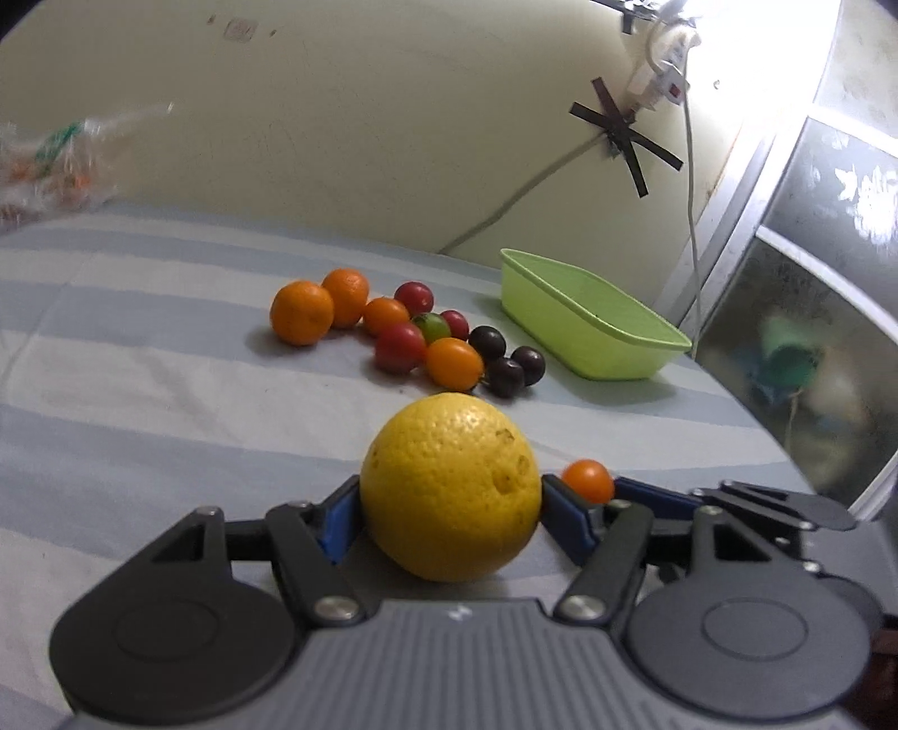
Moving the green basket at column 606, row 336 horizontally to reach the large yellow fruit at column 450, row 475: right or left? left
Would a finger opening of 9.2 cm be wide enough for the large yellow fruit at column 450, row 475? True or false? true
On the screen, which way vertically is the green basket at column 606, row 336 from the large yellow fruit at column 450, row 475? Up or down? up
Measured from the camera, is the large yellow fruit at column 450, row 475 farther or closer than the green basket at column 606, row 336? closer
